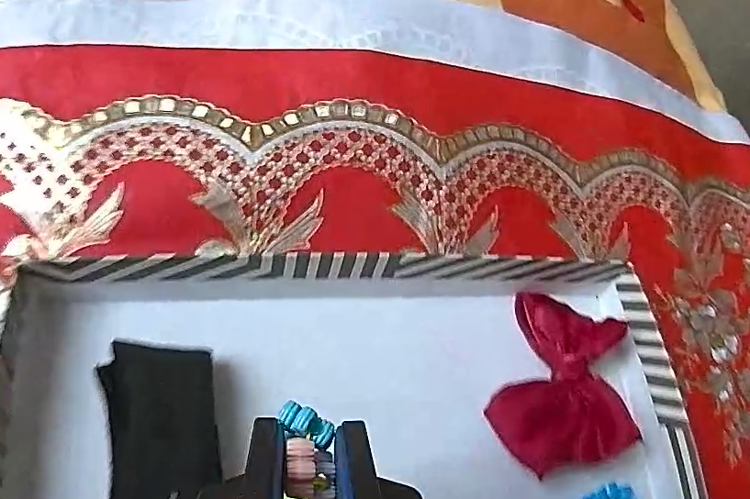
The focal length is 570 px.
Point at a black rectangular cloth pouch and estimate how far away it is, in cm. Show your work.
Location: (157, 431)
Edges: (110, 460), (221, 464)
Apparent size = sqrt((221 - 110)^2 + (464 - 460)^2) = 111 px
Actual size ≈ 4.5 cm
Depth = focal length * actual size / apparent size = 570 * 4.5 / 111 = 23.1 cm
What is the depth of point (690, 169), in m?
0.364
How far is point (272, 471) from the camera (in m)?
0.107
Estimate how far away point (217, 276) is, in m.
0.267
